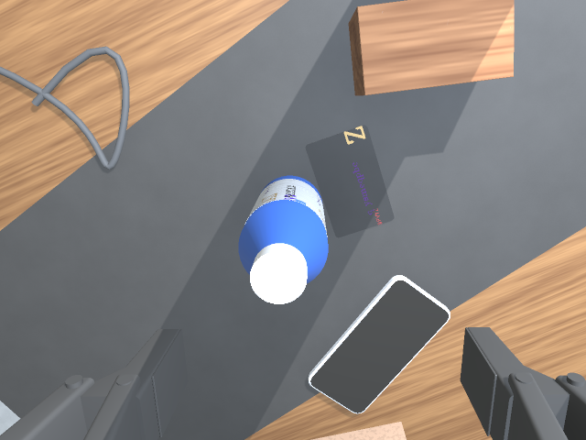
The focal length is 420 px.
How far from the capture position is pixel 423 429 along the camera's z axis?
1.402ft

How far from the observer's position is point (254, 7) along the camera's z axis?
1.067 feet

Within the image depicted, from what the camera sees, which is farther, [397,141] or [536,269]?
[536,269]

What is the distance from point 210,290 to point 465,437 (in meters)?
0.304

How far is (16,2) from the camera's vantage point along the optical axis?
1.088ft

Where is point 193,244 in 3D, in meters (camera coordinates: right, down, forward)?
(-0.087, 0.021, 0.378)

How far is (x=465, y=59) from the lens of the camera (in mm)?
269

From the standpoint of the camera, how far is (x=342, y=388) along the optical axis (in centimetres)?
40.5

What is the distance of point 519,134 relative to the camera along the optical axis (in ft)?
1.120

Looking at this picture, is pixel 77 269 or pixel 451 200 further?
pixel 77 269

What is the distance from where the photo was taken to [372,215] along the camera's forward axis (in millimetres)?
364

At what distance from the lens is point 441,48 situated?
0.268 m

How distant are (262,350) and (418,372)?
15.5 cm

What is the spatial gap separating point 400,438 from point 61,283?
34.8 centimetres

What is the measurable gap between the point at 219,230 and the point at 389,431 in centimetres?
26.1

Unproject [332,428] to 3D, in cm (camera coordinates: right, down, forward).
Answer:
(4.1, 21.3, 43.0)
